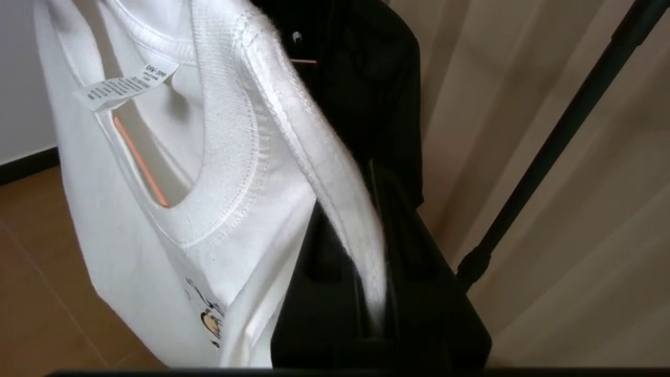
Is pixel <402, 126> in front of pixel <321, 269>, as seen from the camera? Reply YES or NO.
Answer: NO
Which lies at the greater depth: pixel <491, 274> or pixel <408, 318>?
Answer: pixel <491, 274>
Say how far pixel <402, 126> is from pixel <491, 274>. [centimeters] Roughly is fine. Leave out the unit.
Answer: 54
Tell me if pixel <332, 340> is farther away than pixel <150, 95>. Reply YES or NO.
Answer: NO
Give me the depth of pixel <117, 90>. [centimeters] Roughly is fine. Leave out the unit.
Answer: 19
